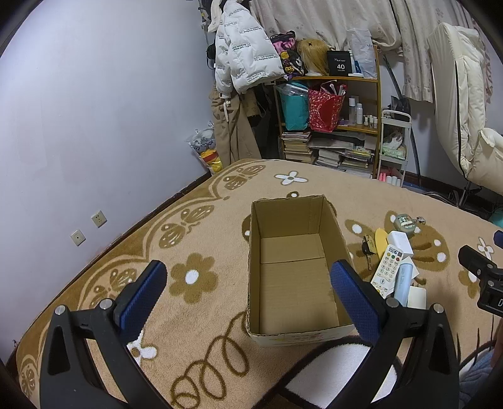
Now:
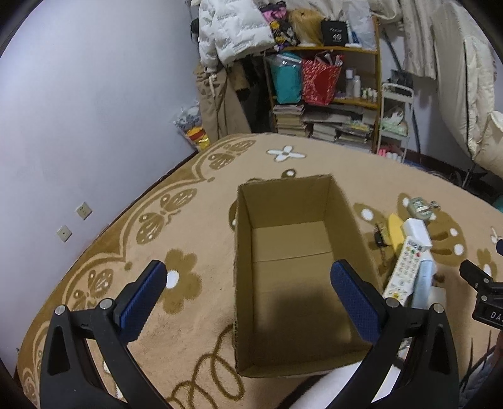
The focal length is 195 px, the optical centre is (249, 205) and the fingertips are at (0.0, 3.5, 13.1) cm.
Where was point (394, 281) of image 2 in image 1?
[375, 279]
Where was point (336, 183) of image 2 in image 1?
[327, 202]
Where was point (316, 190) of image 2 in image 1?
[312, 208]
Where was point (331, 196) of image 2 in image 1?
[323, 212]
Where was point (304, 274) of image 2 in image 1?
[302, 273]
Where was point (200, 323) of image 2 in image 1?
[215, 311]
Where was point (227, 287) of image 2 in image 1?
[239, 283]
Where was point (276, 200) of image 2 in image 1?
[281, 215]
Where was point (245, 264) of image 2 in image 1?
[255, 265]
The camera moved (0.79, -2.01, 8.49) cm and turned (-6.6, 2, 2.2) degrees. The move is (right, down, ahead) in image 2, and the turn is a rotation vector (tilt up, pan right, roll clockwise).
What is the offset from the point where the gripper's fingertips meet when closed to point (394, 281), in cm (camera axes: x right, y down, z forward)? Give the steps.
Same point in image 1: (375, 279)
Lens distortion: too large to triangulate
Estimated depth ≈ 21.2 cm
Right of the camera ≈ 21.4 cm
Down from the camera ≈ 11.1 cm
Offset = (right, down, depth) − fingertips = (21.4, 11.1, 21.2) − (0.0, 3.5, 13.1) = (21.4, 7.6, 8.1) cm
If I closed now, would that point be between the fingertips? no
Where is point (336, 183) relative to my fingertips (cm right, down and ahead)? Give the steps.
Same point in image 1: (327, 202)
Lens distortion: small
Corrected for the turn = (327, 202) rotated by (6.6, -2, -2.2) degrees = (319, 177)
Disparity in x = 319 − 336 = -17 px
Pixels from centre = 319 − 249 = 70 px
Depth = (focal length × move right − pixels from centre × move ahead) / disparity = (195 × 0.79 − 70 × 8.49) / (-17) = (154.05 − 594.3) / (-17) = -440.25 / (-17) = 25.9 cm
Right of the camera ≈ 12.6 cm
Down from the camera ≈ -3.2 cm
Offset = (right, down, depth) − fingertips = (12.6, -3.2, 25.9) − (0.0, 3.5, 13.1) = (12.6, -6.7, 12.8) cm
If I closed now, would that point be between the fingertips? no
